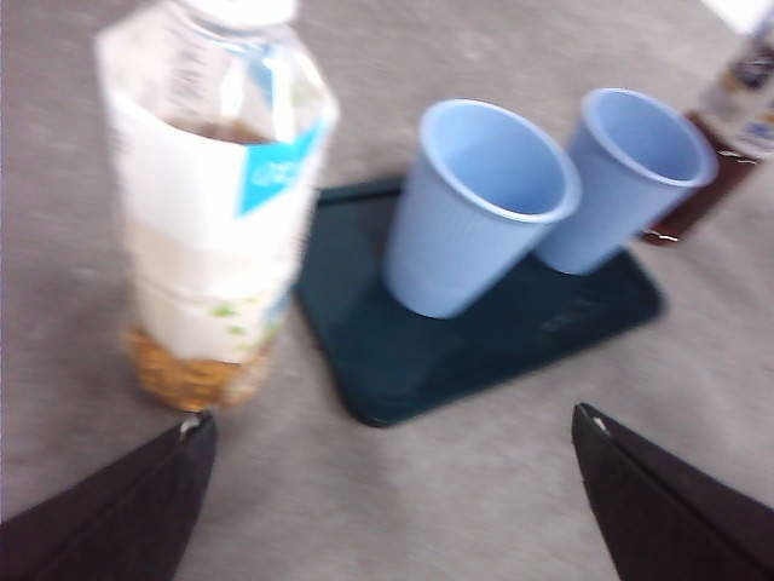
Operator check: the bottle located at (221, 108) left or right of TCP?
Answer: Left.
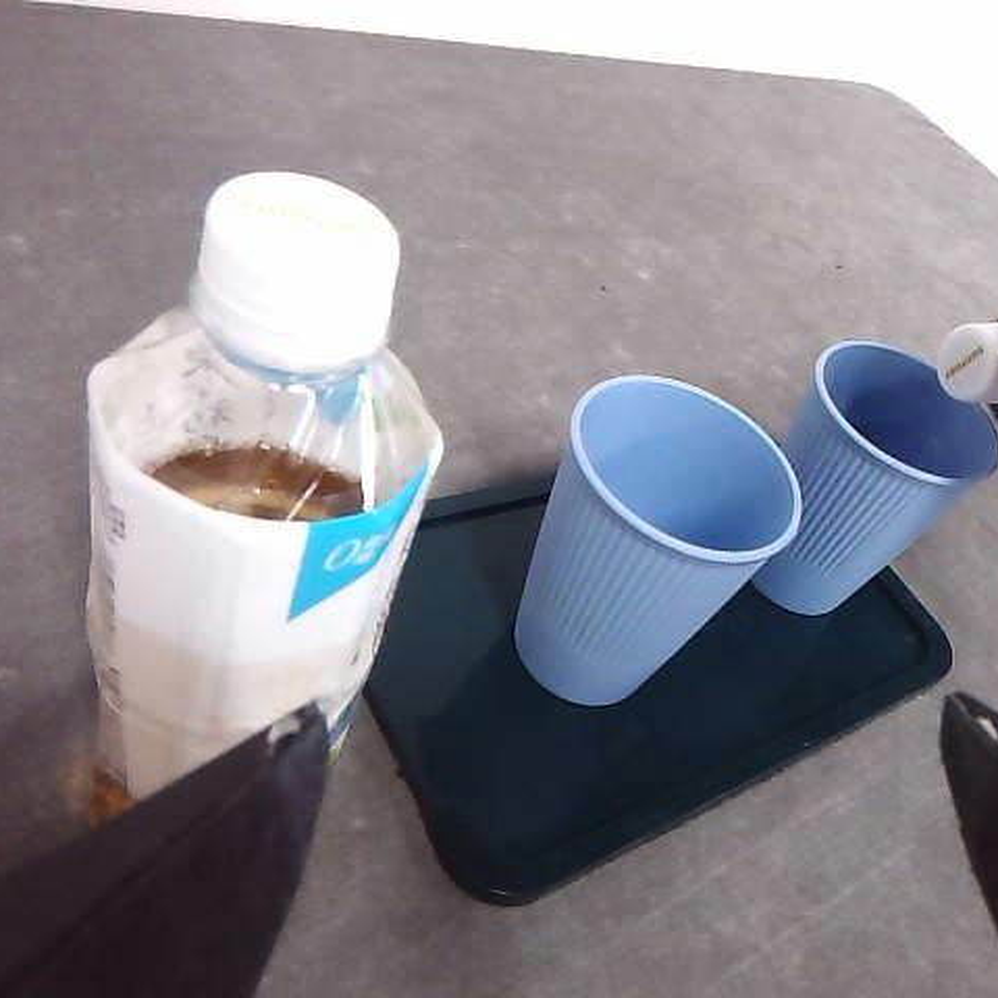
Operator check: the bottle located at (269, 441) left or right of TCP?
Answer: Left.
